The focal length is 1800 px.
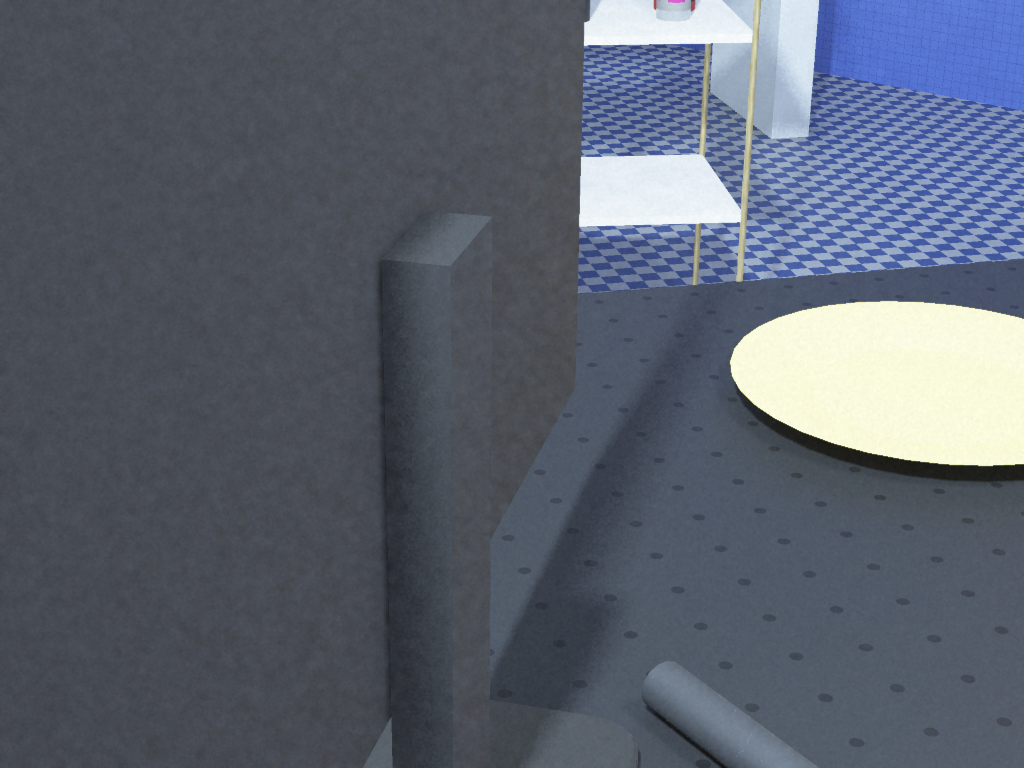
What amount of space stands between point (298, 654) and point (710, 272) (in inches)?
110.20

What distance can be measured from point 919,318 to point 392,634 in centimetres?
71.0

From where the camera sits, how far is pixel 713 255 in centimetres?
342.5

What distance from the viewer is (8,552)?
39.5 centimetres

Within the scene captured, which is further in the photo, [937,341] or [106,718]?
[937,341]

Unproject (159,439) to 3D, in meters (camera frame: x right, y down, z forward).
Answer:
(-0.091, 0.014, 0.466)

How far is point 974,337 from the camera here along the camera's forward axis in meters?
1.273

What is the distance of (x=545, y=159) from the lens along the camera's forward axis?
865 millimetres

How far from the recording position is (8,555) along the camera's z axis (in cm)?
39.5

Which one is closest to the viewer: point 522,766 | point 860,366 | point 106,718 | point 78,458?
point 78,458

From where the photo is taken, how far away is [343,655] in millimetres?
640

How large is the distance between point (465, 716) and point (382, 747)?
11.5 centimetres

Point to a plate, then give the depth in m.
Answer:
[894,379], 1.220 m

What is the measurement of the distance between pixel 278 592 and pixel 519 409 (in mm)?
318

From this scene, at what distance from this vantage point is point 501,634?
0.928 meters

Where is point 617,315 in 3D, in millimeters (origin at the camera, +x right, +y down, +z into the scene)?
(78, -51, 1332)

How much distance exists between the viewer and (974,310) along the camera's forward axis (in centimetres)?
129.9

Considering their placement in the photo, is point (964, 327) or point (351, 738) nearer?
point (351, 738)
